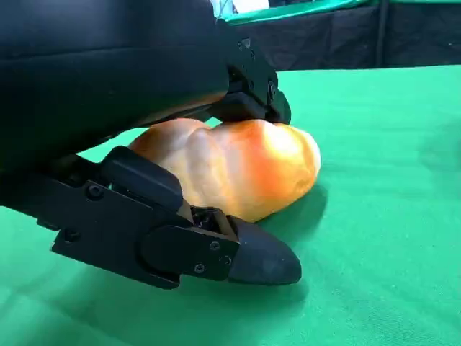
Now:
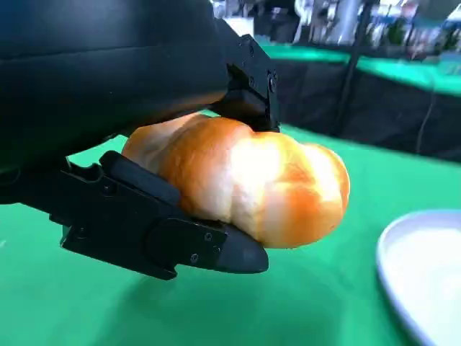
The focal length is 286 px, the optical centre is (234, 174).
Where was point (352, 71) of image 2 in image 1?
[386, 4]
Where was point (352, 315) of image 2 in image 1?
out of view
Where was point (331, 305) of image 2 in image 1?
[439, 186]
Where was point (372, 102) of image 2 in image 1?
[415, 35]
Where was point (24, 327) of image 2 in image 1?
hidden
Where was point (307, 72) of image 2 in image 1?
[334, 20]
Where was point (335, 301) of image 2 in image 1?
[443, 182]
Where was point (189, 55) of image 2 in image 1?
on the gripper
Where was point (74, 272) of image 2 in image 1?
hidden
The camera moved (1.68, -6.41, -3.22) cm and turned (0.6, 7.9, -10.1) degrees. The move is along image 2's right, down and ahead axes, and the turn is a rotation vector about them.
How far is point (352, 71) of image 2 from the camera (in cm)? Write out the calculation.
Same point in image 1: (386, 4)
Lens distortion: small
With the camera's turn undone = (386, 4) rotated by (-0.6, -7.9, 10.1) degrees = (363, 43)
Disparity in y = 43 - 71 = -28 px
Pixels from centre = 43 - 174 = -131 px
Depth = (focal length * move down - pixels from centre * move ahead) / disparity = (286 * (-6.41) - (-131) * (-3.22)) / (-28) = (-1833.26 - 421.82) / (-28) = -2255.08 / (-28) = 80.5 cm
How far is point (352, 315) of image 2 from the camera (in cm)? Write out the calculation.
Same point in image 1: out of view, so can't triangulate
Depth by eye: about 18.3 cm
